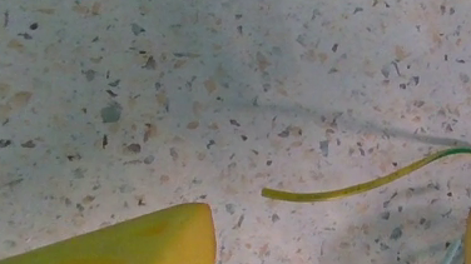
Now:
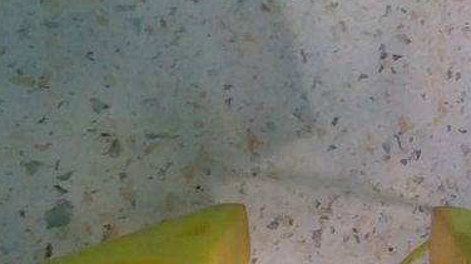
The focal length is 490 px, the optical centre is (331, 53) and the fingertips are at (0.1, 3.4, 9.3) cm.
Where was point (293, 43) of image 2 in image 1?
out of view
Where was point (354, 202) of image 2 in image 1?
[357, 119]
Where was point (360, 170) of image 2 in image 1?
[360, 92]
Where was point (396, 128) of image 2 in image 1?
[393, 55]
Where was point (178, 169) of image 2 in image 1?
[201, 82]
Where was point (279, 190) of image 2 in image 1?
[288, 105]
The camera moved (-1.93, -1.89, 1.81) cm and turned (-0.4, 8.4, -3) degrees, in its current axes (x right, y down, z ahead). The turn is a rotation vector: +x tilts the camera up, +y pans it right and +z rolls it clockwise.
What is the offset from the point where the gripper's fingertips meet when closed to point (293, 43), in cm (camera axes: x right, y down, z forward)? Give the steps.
Match in image 1: out of view, so can't triangulate
Depth ≈ 10.7 cm
Right of the camera = (x − centre x) × depth ÷ focal length = (293 − 331) × 10.7 ÷ 490 = -0.8 cm
Down from the camera = (y − centre y) × depth ÷ focal length = (43 − 53) × 10.7 ÷ 490 = -0.2 cm
From the fingertips = (right, down, depth) − fingertips = (-0.8, -0.2, 10.7) − (0.1, 3.4, 9.3) = (-0.9, -3.6, 1.4) cm
Between the fingers? no
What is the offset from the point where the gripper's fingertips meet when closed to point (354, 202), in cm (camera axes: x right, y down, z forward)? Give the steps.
Match in image 1: (357, 119)
Lens distortion: small
Corrected for the turn = (357, 119) rotated by (0.4, -8.4, 3) degrees = (282, 115)
Disparity in y = 115 − 202 = -87 px
Pixels from centre = 115 − 53 = 62 px
Depth = (focal length × move down − pixels from centre × move ahead) ÷ disparity = (490 × (-1.89) − 62 × 1.81) ÷ (-87) = (-926.1 − 112.22) ÷ (-87) = -1038.32 ÷ (-87) = 11.9 cm
Right of the camera = (x − centre x) × depth ÷ focal length = (354 − 331) × 11.9 ÷ 490 = 0.6 cm
Down from the camera = (y − centre y) × depth ÷ focal length = (202 − 53) × 11.9 ÷ 490 = 3.6 cm
From the fingertips = (right, down, depth) − fingertips = (0.6, 3.6, 11.9) − (0.1, 3.4, 9.3) = (0.5, 0.2, 2.6) cm
Between the fingers? no
